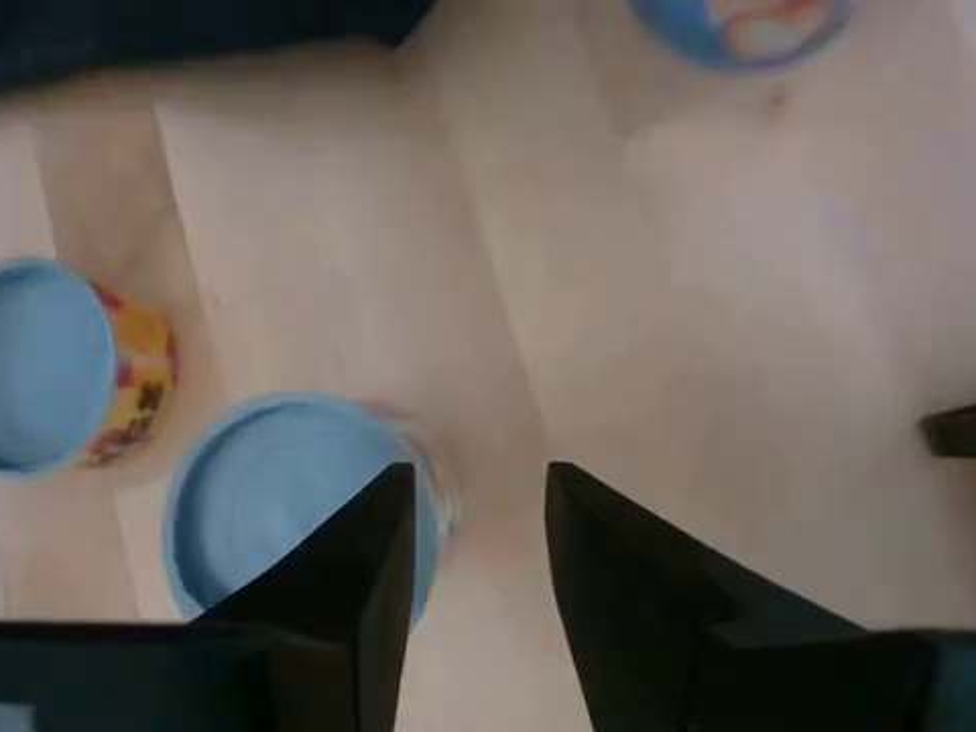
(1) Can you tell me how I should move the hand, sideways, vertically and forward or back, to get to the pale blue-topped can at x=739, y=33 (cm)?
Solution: It needs 7.5 centimeters to the right, 8.1 centimeters up and 9.7 centimeters forward.
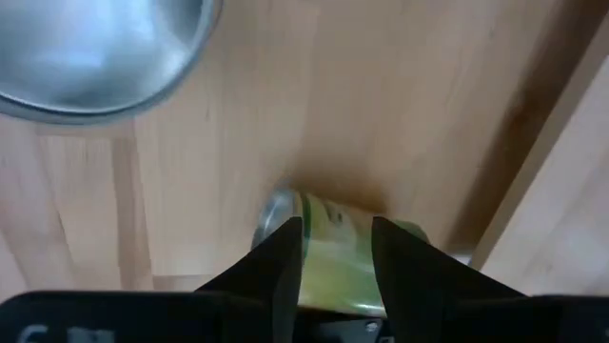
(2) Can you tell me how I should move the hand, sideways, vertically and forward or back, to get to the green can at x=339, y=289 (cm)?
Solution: It needs 0.7 centimeters to the right, 6.0 centimeters down and 3.9 centimeters forward.
